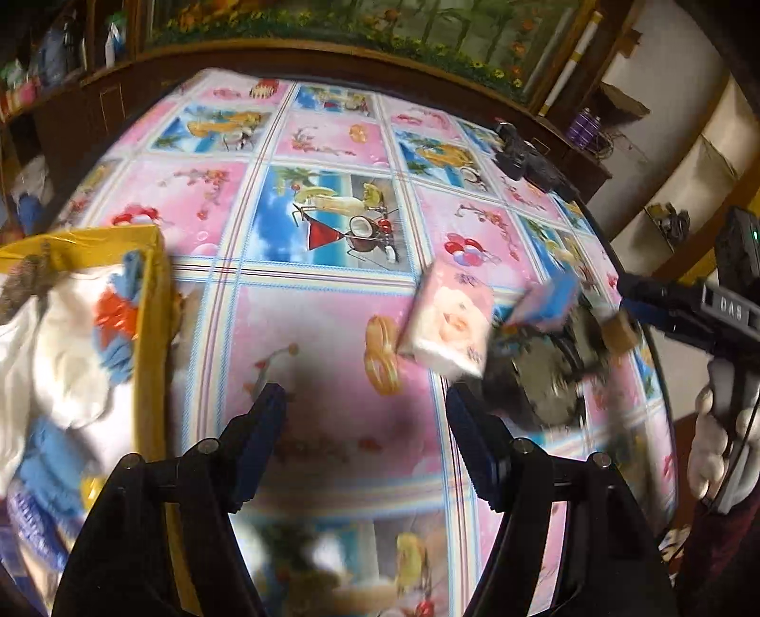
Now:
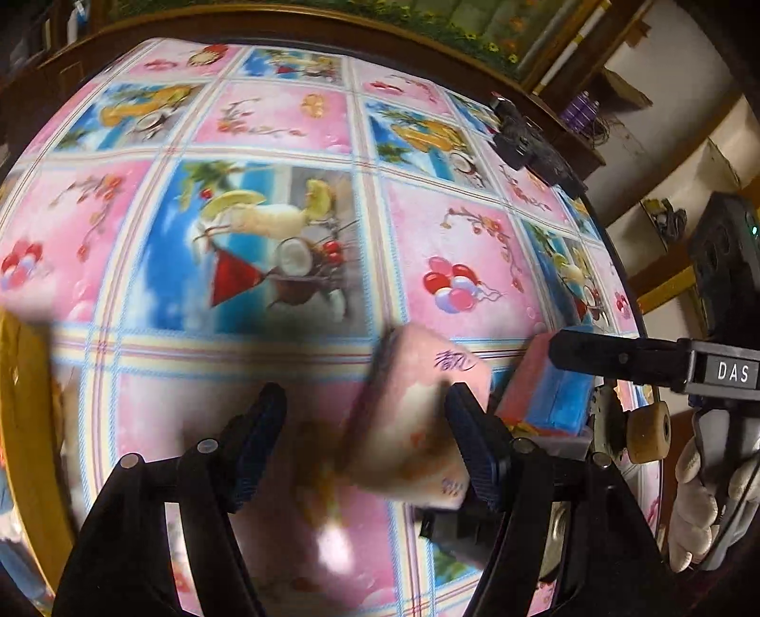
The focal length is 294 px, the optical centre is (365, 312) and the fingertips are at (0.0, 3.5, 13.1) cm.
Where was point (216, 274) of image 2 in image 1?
[310, 232]
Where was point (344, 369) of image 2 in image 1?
[398, 289]
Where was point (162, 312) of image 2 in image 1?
[274, 251]
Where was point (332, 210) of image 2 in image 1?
[382, 202]
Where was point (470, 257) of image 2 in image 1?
[476, 235]
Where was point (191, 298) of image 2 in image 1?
[294, 245]
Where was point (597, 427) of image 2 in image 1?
[577, 330]
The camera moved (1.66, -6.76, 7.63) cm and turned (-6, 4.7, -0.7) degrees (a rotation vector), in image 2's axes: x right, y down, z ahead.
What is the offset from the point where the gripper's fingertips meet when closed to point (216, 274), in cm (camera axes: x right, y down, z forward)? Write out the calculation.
In image 1: (310, 232)
Lens distortion: large, but it has little effect on this depth
With the camera's turn undone = (310, 232) rotated by (6, -4.7, 0.7) degrees = (283, 195)
Disparity in y = 195 - 274 = -79 px
Pixels from centre = 195 - 312 = -117 px
Depth = (focal length * move down - pixels from centre * move ahead) / disparity = (294 * (-6.76) - (-117) * 7.63) / (-79) = (-1987.44 - (-892.71)) / (-79) = -1094.73 / (-79) = 13.9 cm
Right of the camera ~ -7.8 cm
Down from the camera ~ -2.0 cm
From the fingertips = (right, down, depth) - fingertips = (-7.8, -2.0, 13.9) - (0.0, 3.5, 13.1) = (-7.8, -5.5, 0.8) cm
Between the fingers? no
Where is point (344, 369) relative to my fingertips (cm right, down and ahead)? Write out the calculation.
In image 1: (398, 289)
Lens distortion: small
With the camera's turn undone = (398, 289) rotated by (6, -4.7, 0.7) degrees = (374, 258)
Disparity in y = 258 - 369 = -111 px
Pixels from centre = 258 - 312 = -54 px
Depth = (focal length * move down - pixels from centre * move ahead) / disparity = (294 * (-6.76) - (-54) * 7.63) / (-111) = (-1987.44 - (-412.02)) / (-111) = -1575.42 / (-111) = 14.2 cm
Right of the camera = (x - centre x) * depth / focal length = (344 - 365) * 14.2 / 294 = -1.0 cm
Down from the camera = (y - centre y) * depth / focal length = (369 - 312) * 14.2 / 294 = 2.8 cm
From the fingertips = (right, down, depth) - fingertips = (-1.0, 2.8, 14.2) - (0.0, 3.5, 13.1) = (-1.0, -0.7, 1.1) cm
Between the fingers? maybe
